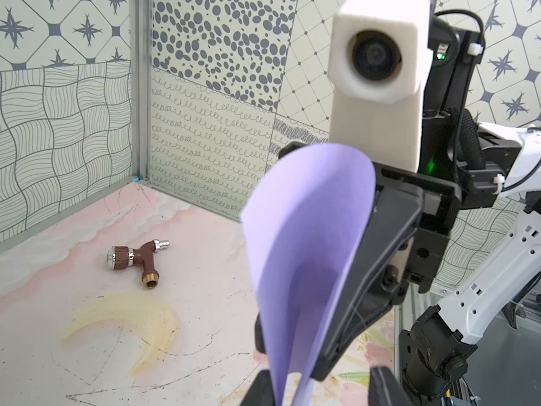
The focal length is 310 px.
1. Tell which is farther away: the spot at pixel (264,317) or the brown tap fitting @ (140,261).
Probably the brown tap fitting @ (140,261).
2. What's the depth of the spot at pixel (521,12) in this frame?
The depth is 495 millimetres.
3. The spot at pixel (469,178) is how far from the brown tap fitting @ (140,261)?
Just about 579 millimetres.
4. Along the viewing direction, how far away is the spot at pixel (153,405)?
Estimated at 446 millimetres.
